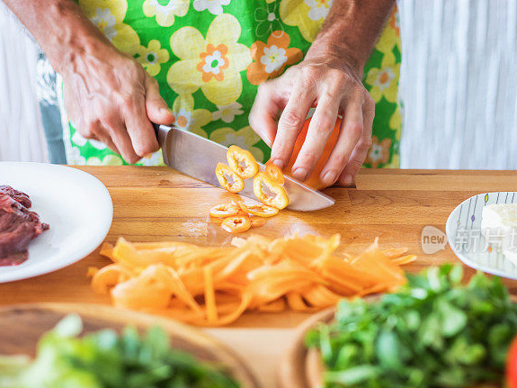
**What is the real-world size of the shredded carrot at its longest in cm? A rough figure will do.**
Around 29 cm

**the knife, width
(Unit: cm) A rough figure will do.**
Around 5 cm

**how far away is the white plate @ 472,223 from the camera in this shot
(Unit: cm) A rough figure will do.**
Around 91 cm

